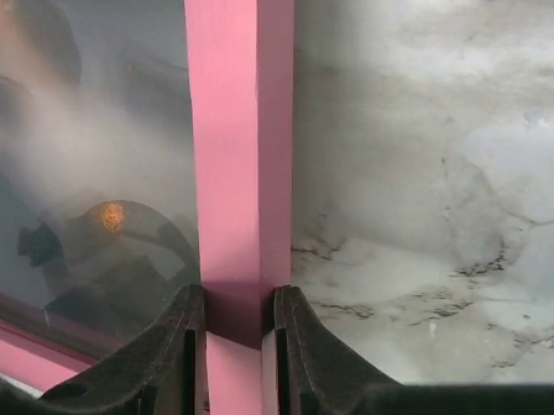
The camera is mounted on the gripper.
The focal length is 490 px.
- Distance from camera to point (62, 248): does it exceed 9 cm? True or false?
- true
- Out of point (183, 166) and point (508, 242), which is closer in?
- Point (508, 242), it seems.
- How far does point (309, 122) lie from the point of view of this shot?
- Around 16.5 cm.
- Can you see whether point (413, 347) or point (464, 10) is farther from the camera?
- The more distant is point (413, 347).
- Estimate the true distance between point (508, 242) and point (183, 166).
- That's roughly 11.2 cm.
- how far away is point (495, 215) from the camera in this shot
- Close to 14.9 cm.
